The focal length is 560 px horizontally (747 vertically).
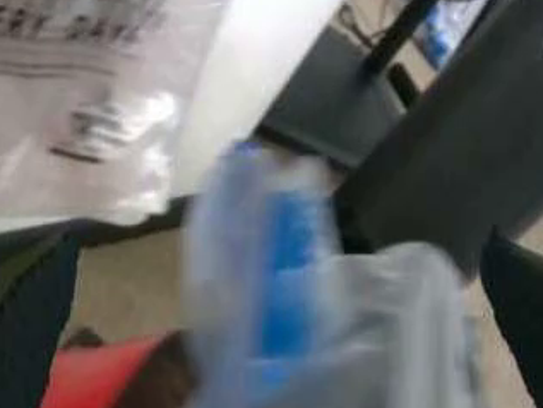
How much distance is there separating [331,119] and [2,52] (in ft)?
3.419

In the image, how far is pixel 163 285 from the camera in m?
0.757

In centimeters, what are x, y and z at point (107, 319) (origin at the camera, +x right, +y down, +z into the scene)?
(-20.1, 10.7, 66.3)

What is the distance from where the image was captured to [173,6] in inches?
15.58

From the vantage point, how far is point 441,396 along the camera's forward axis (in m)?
0.158

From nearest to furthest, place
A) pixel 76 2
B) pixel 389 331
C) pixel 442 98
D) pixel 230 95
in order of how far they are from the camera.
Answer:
pixel 389 331, pixel 76 2, pixel 230 95, pixel 442 98

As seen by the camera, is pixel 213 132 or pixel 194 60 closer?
pixel 194 60

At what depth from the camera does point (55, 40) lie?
1.148 ft

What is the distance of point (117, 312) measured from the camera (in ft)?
2.230

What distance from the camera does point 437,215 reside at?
2.679 ft

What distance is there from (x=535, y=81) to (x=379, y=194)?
232 mm

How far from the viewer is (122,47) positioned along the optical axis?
1.277 ft

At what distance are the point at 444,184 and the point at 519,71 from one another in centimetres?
14.5

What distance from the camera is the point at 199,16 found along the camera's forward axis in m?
0.414

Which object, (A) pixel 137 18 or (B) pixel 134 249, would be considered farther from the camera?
(B) pixel 134 249

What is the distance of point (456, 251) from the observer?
2.695 ft

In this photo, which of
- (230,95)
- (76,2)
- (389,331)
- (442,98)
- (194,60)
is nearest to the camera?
(389,331)

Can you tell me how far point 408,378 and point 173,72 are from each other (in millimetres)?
315

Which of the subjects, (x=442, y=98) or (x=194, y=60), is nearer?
(x=194, y=60)

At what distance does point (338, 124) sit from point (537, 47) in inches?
23.72

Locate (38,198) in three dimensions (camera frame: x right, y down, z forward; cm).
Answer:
(-17.0, -0.3, 39.5)

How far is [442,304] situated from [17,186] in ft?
1.026

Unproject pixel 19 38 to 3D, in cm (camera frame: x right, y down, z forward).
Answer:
(-15.2, -7.5, 33.0)
